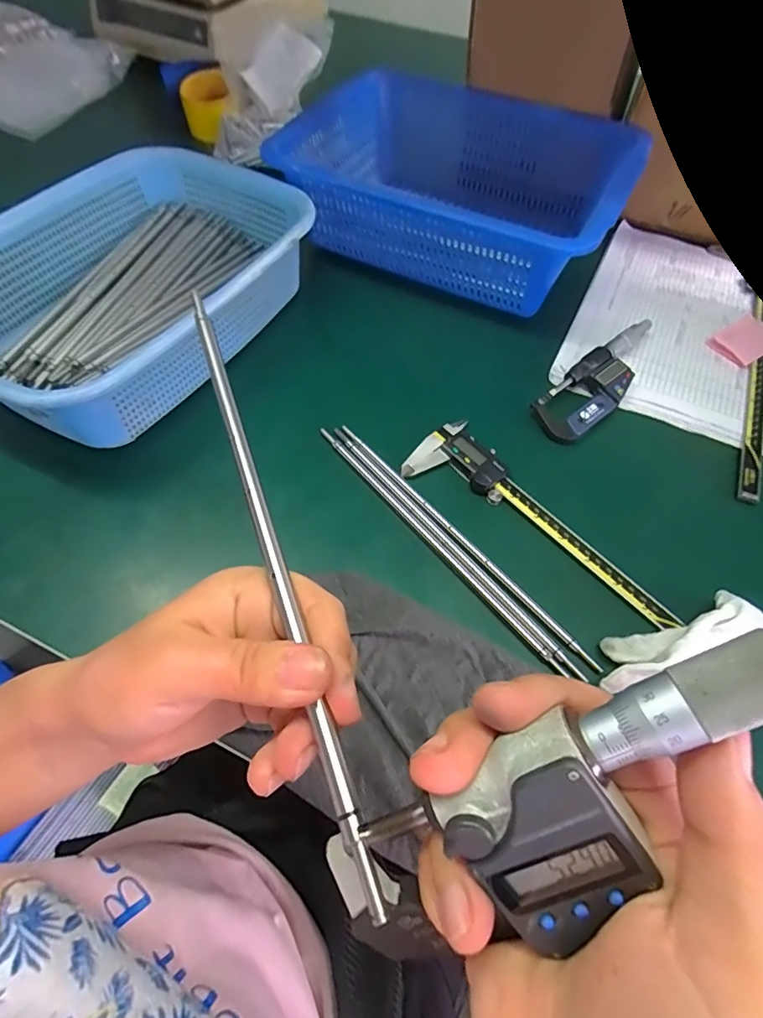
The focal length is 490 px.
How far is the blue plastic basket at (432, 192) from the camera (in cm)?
55.9
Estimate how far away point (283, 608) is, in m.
0.194
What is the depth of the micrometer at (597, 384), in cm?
46.8
